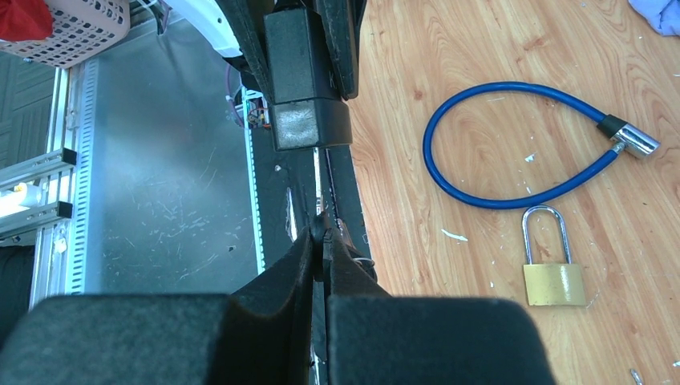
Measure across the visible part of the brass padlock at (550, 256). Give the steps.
Real size ≈ 11.4 cm
Endpoints: (543, 205), (557, 304)
Size in the image = sqrt((557 - 543)^2 + (304 - 205)^2) = 100 px
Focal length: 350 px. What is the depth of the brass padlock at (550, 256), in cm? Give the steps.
Distance = focal length * real size / size in the image = 350 * 11.4 / 100 = 39.9 cm
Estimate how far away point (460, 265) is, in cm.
42.7
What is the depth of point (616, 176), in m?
0.402
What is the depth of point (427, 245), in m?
0.445
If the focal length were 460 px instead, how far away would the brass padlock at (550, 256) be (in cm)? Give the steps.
Distance = focal length * real size / size in the image = 460 * 11.4 / 100 = 52.4 cm
